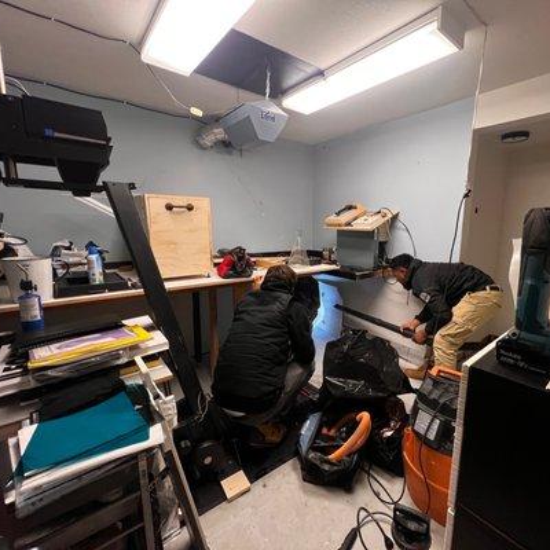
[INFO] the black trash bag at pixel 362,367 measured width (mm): 428
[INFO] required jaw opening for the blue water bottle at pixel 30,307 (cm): 7.7
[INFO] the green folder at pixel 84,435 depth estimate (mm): 799
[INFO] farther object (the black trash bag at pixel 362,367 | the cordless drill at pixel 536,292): black trash bag
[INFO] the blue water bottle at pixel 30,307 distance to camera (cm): 119.8
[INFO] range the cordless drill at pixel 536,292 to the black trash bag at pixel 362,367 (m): 0.983
